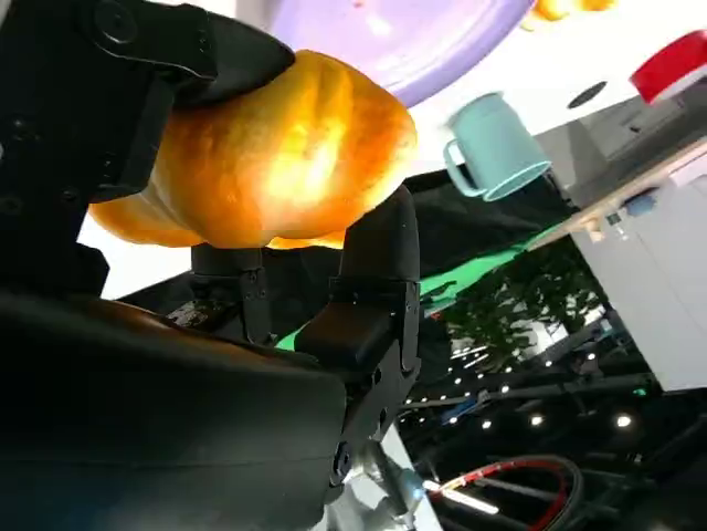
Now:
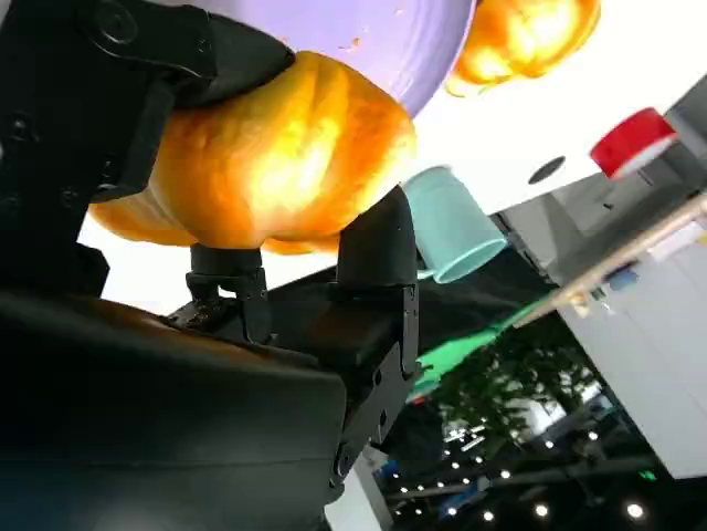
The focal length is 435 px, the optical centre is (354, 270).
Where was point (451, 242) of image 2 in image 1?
[501, 164]
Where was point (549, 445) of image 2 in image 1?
[548, 363]
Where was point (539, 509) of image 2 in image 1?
[534, 419]
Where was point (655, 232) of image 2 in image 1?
[681, 157]
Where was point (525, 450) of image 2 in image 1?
[524, 368]
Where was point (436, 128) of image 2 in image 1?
[499, 57]
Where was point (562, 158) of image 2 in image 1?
[603, 83]
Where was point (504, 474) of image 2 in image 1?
[503, 388]
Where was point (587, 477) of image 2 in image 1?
[581, 392]
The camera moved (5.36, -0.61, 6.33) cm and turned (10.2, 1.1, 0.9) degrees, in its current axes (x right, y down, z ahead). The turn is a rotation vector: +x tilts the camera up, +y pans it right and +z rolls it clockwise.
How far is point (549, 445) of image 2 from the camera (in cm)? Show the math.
Match in image 1: (548, 363)
Lens distortion: small
Corrected for the turn = (548, 363) rotated by (-10.2, -1.1, -0.9) degrees = (551, 444)
Shift in x = 551 − 549 = 2 px, too small to triangulate
Depth ≈ 437.0 cm
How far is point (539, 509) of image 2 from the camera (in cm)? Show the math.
Match in image 1: (534, 419)
Lens distortion: small
Corrected for the turn = (534, 419) rotated by (-10.2, -1.1, -0.9) degrees = (542, 507)
Shift in x = 542 − 539 = 3 px, too small to triangulate
Depth ≈ 437.6 cm
